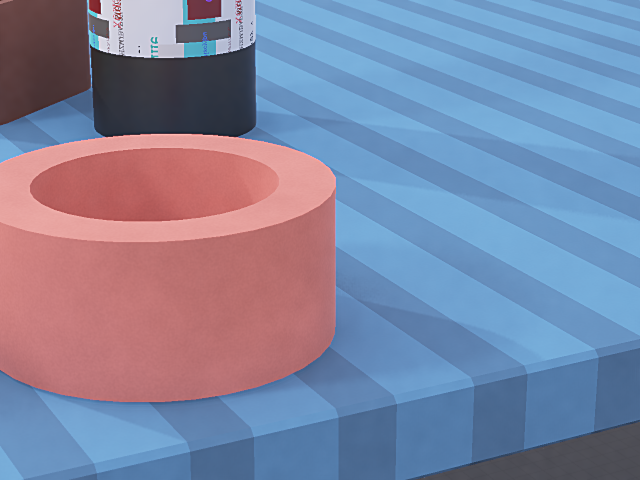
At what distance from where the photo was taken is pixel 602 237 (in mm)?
571

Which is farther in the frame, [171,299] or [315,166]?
[315,166]

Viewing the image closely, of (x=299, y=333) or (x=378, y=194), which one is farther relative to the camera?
(x=378, y=194)

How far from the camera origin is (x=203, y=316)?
0.43 meters

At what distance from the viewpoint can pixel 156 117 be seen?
0.68m

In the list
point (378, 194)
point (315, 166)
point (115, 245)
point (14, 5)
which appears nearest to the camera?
point (115, 245)

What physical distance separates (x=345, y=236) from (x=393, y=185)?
2.63 inches

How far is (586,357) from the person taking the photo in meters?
0.47

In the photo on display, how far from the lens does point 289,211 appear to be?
1.457 ft

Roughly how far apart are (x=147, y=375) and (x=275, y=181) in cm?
8.3

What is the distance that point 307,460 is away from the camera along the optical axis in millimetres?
432

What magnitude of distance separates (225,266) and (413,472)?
0.08 m

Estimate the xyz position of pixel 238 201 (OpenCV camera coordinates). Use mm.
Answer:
(-27, -13, 504)

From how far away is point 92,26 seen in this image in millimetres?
691

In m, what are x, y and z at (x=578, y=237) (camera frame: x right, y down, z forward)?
(0.096, -0.001, 0.571)

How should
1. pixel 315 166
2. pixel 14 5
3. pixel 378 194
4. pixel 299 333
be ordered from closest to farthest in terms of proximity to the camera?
1. pixel 299 333
2. pixel 315 166
3. pixel 378 194
4. pixel 14 5

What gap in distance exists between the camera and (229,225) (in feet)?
1.42

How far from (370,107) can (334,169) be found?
0.11 m

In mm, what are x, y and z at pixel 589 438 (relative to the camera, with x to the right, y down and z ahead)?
(345, 254, 1969)

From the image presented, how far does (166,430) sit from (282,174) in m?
0.10

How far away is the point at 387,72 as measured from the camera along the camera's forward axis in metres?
0.82

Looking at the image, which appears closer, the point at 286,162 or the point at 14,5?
the point at 286,162

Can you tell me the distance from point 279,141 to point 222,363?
10.63 inches
